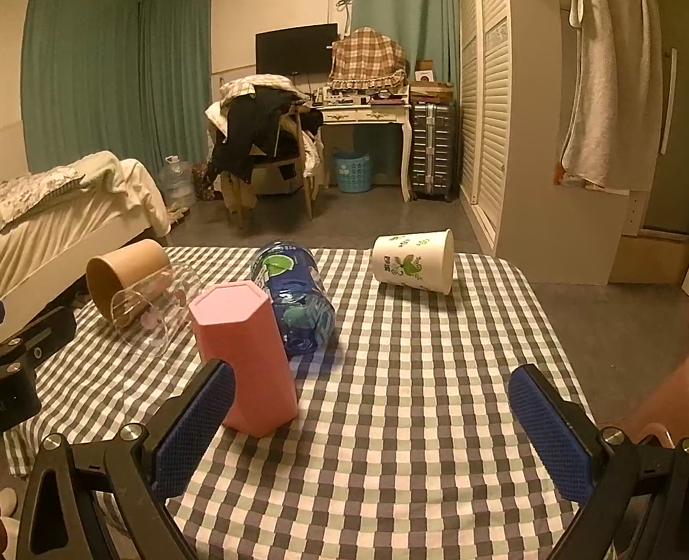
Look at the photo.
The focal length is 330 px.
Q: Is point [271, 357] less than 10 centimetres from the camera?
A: No.
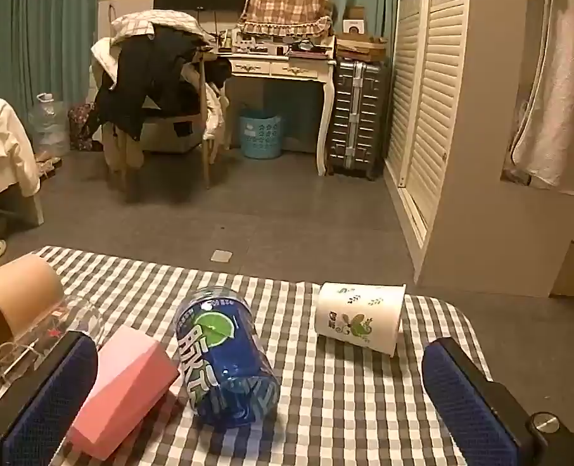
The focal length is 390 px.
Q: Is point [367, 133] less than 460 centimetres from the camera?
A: Yes.
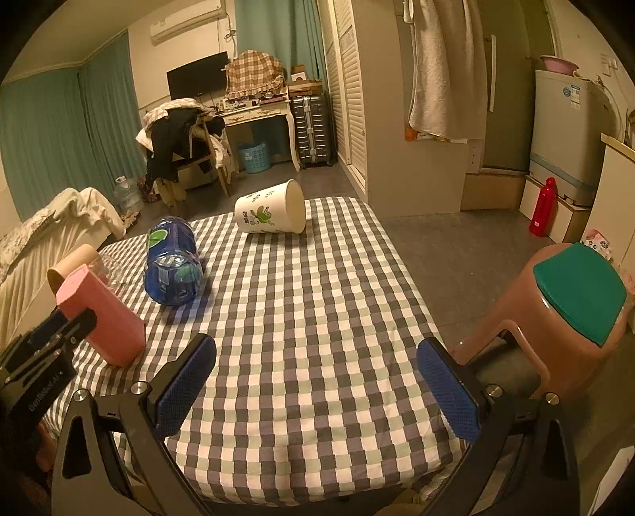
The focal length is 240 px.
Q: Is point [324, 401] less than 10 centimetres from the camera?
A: No.
